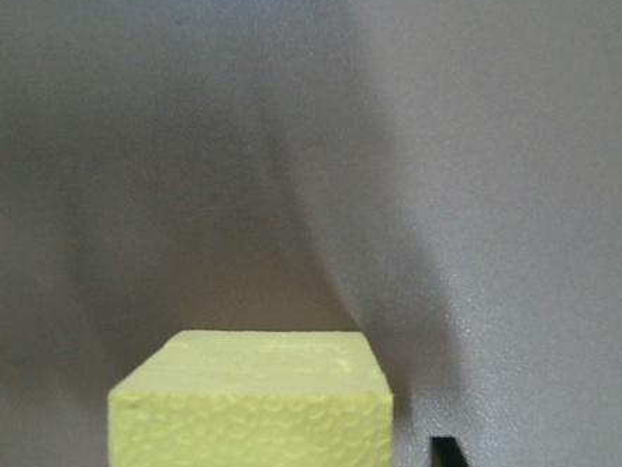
Any yellow block in view?
Yes.

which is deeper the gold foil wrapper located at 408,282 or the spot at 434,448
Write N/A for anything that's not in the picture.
N/A

Roughly how far is the spot at 180,352 from the spot at 45,346 in the actual scene? [centimetres]
6 cm.

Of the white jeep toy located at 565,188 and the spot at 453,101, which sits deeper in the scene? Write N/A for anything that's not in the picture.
N/A

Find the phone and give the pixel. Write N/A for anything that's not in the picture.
N/A

